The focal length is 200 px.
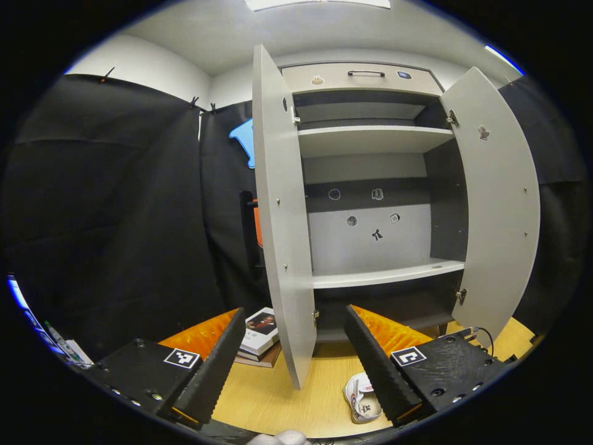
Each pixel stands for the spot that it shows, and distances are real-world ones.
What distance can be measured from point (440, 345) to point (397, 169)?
2.504 feet

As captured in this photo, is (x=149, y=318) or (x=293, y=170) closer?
(x=293, y=170)

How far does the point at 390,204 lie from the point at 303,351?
2.089 feet

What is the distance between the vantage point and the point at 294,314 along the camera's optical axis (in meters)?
0.27

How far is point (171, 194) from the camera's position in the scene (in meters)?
0.74

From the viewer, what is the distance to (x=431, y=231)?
658 mm

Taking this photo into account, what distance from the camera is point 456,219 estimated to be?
1.525 feet

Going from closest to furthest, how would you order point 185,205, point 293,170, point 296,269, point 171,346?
point 171,346 < point 296,269 < point 293,170 < point 185,205

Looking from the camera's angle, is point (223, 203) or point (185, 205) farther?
point (223, 203)

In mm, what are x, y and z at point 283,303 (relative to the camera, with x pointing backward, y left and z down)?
(-230, 16, 117)

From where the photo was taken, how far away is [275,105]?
0.27 meters

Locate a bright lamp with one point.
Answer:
(316, 4)

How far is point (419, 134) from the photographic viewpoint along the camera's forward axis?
16.83 inches

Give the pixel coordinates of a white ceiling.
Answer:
(202, 31)

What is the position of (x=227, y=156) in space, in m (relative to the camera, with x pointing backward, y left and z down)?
(-0.943, 0.363, -0.397)

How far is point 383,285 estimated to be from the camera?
2.278 ft

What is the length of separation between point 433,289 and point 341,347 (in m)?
0.42

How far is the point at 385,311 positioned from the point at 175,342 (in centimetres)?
66.3

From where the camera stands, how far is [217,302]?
0.90 metres
